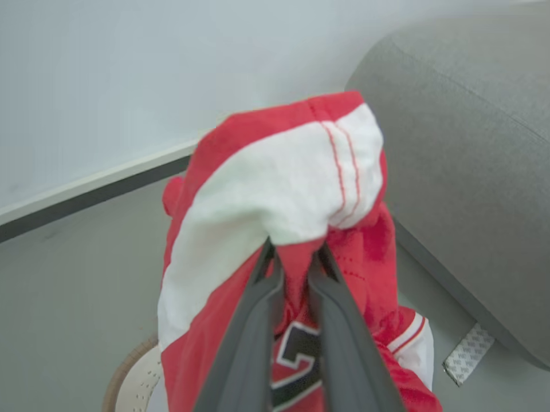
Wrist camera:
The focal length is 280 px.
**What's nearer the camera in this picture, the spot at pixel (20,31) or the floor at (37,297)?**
spot at pixel (20,31)

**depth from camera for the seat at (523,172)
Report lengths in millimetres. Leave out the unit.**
300

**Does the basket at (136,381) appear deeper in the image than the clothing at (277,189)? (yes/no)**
yes

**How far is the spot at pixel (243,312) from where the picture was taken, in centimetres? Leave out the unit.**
6.9

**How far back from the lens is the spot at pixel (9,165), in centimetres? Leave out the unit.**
46.1

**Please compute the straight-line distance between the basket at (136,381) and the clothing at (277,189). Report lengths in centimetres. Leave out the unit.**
33.6

